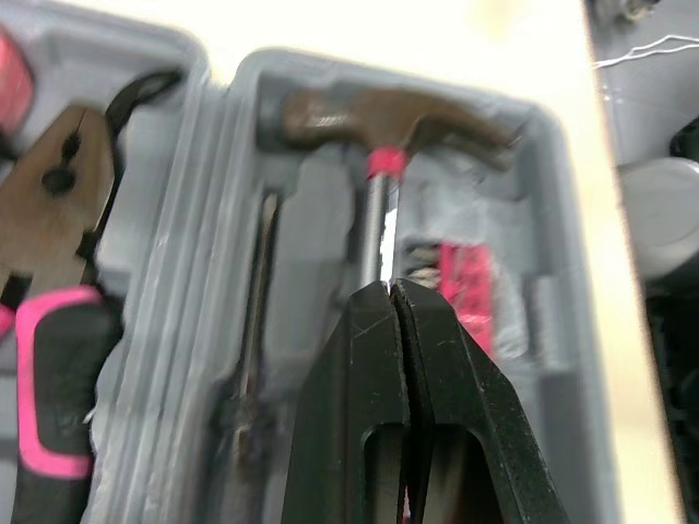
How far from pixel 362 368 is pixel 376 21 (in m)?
0.170

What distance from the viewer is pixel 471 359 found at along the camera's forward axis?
68 millimetres

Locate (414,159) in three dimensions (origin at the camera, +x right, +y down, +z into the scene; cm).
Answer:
(2.1, -3.6, 14.8)

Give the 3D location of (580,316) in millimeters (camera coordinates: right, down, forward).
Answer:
(72, 16, 135)

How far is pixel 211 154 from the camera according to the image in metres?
0.127

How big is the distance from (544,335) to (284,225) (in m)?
0.087

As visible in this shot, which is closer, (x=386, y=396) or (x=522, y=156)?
(x=386, y=396)

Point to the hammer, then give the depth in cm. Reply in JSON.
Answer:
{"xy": [382, 121], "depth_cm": 13.5}

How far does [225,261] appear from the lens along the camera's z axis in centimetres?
11.7

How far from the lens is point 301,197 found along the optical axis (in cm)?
13.2

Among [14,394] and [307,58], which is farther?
[307,58]

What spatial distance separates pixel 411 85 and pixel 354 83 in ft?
0.067

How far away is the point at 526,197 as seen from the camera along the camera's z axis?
0.157m

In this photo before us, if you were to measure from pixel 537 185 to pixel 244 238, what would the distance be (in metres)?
0.107

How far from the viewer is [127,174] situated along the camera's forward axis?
0.121m

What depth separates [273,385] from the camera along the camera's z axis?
0.114 m

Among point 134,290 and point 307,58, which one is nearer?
point 134,290

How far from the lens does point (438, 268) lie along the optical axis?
0.434ft
